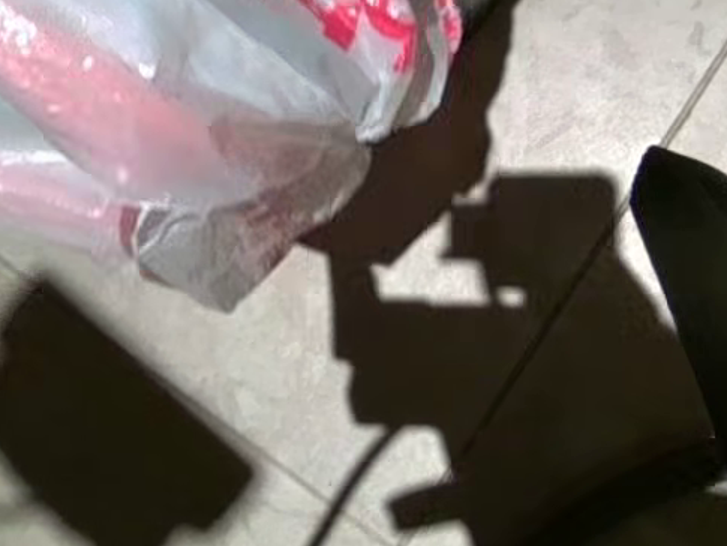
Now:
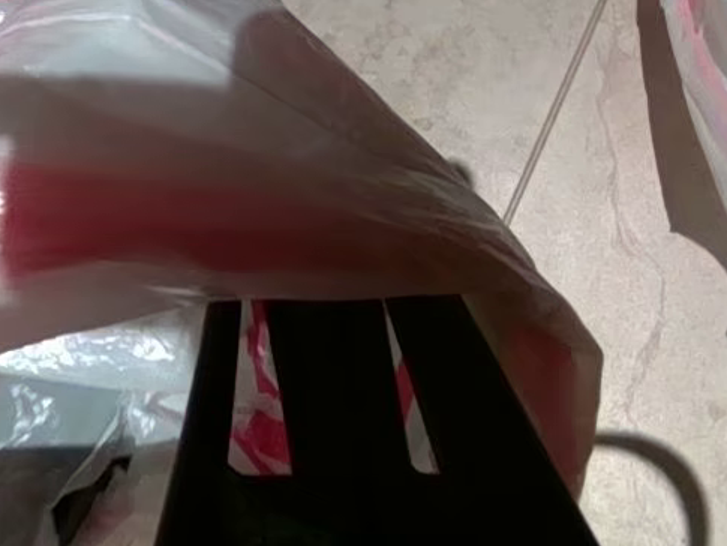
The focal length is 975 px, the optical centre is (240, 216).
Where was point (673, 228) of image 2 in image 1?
out of view
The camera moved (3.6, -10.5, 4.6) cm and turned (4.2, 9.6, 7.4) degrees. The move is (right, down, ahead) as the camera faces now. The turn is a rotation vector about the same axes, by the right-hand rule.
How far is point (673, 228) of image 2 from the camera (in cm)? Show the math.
Same point in image 1: out of view, so can't triangulate
Depth by eye: about 37.2 cm
